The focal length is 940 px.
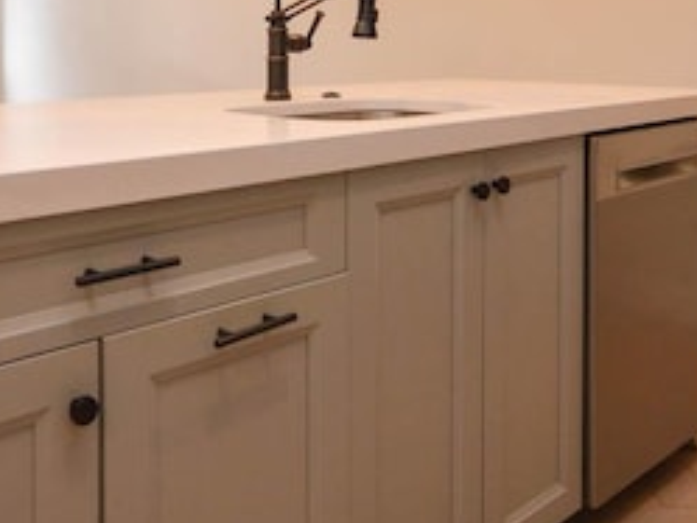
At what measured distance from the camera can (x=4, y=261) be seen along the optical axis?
0.92 metres

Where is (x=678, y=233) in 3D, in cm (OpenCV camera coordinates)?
(71, -7, 211)

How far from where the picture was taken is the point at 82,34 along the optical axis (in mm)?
6248

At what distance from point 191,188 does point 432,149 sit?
47 cm

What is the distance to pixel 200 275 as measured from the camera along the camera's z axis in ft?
3.67

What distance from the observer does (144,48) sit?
5.75m

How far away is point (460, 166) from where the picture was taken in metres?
1.51

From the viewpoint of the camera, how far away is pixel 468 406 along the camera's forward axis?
158cm

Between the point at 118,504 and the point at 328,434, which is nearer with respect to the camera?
the point at 118,504

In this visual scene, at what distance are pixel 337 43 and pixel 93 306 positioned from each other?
3.82 meters

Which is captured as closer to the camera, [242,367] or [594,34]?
[242,367]

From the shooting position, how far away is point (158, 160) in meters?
1.02

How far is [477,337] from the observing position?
1.59 metres

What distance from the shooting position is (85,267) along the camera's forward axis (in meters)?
1.00

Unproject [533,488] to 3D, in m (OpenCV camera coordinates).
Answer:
(0.33, 0.40, 1.79)

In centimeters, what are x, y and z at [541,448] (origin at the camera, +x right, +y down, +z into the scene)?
(35, 33, 180)

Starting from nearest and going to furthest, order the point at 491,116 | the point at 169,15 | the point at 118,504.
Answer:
the point at 118,504 < the point at 491,116 < the point at 169,15

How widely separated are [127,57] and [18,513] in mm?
5287

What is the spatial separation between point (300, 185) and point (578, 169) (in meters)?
0.76

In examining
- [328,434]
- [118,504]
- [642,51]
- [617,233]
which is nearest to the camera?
[118,504]

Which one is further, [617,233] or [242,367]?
[617,233]

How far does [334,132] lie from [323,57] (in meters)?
3.56

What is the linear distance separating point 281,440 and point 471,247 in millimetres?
487
